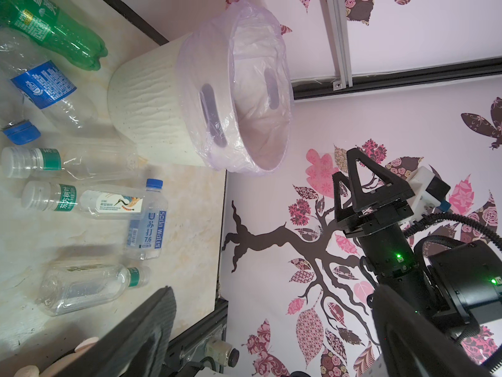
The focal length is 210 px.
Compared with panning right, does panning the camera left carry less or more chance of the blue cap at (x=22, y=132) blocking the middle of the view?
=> more
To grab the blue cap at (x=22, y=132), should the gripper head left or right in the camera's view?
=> left
